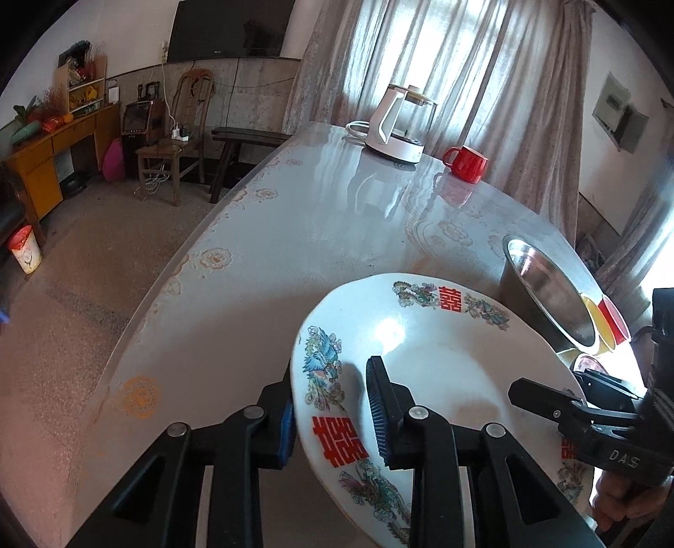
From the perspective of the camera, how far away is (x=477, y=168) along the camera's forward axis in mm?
539

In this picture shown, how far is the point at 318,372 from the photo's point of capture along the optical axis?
0.11 metres

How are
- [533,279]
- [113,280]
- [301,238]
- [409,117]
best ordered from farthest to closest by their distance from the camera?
1. [113,280]
2. [409,117]
3. [533,279]
4. [301,238]

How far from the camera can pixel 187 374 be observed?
126mm

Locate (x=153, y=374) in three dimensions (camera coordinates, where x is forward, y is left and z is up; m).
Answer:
(0.118, 0.105, -0.047)

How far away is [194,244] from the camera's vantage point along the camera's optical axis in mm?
193

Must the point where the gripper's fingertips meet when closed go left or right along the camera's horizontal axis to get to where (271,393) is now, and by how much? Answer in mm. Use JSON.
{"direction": "left", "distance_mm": 24}

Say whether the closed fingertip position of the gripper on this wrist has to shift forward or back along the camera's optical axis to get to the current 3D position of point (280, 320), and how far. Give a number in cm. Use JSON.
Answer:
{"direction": "forward", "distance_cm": 3.7}

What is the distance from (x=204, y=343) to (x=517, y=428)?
0.703 ft

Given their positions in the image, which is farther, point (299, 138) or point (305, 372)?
point (299, 138)

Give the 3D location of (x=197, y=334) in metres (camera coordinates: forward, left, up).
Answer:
(0.144, 0.085, -0.025)

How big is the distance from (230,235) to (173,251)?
4.075ft

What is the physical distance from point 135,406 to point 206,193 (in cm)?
187.3

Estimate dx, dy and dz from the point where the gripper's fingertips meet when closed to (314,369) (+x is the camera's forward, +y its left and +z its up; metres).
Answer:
(-0.022, 0.009, 0.002)

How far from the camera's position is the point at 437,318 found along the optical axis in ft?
0.57

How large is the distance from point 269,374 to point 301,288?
7.2cm

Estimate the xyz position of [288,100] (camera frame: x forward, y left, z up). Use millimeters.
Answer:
(1355, 307, 1291)

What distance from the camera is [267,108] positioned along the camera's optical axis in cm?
144.9

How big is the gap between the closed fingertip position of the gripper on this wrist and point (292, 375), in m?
0.04

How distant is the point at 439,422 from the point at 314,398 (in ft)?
0.16

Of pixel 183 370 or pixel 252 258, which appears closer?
pixel 183 370

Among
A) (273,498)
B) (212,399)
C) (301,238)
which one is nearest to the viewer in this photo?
(273,498)

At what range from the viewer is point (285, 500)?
95 millimetres

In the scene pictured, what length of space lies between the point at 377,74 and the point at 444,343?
1733 mm

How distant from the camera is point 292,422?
83mm

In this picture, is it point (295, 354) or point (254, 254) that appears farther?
point (254, 254)

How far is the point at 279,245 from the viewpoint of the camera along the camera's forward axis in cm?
21.7
